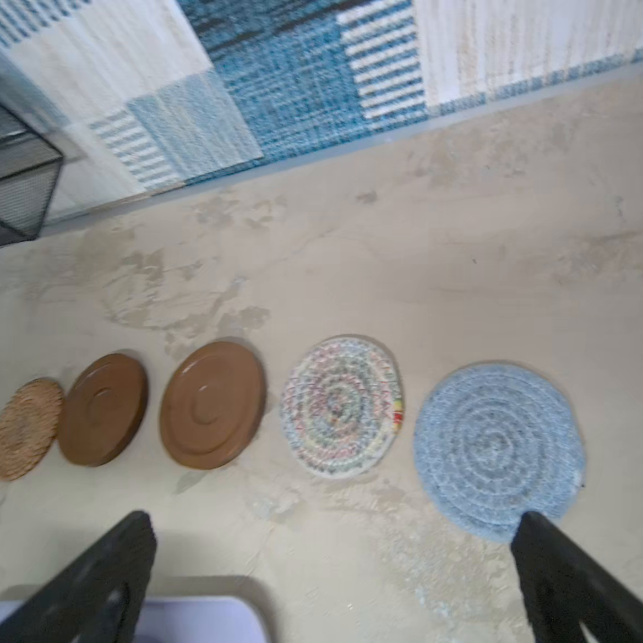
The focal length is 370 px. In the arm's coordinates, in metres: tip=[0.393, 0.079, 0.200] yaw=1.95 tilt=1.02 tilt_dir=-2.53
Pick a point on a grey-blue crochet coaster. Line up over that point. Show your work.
Grey-blue crochet coaster: at (500, 462)
Spot straight below the gripper: (428, 541)
Offset right in the picture ≈ 0.053 m
Offset up in the picture ≈ 0.042 m
Picture right, in the arm's axes = (cos(yaw), sin(yaw)) = (cos(1.95), sin(1.95)) = (-0.370, 0.929)
Picture up, in the arm's axes = (-sin(yaw), cos(yaw)) = (-0.929, -0.370)
Move = offset right × picture right + offset up × picture up = 0.053 × (-0.370, 0.929) + 0.042 × (-0.929, -0.370) = (-0.059, 0.034) m
Goal = tip + move = (0.393, 0.079) + (-0.059, 0.034) = (0.334, 0.113) m
Length of the move = √((-0.059)² + 0.034²) = 0.068 m
Lined up before the move (within 0.02 m)? 0.068 ≥ 0.02, so no
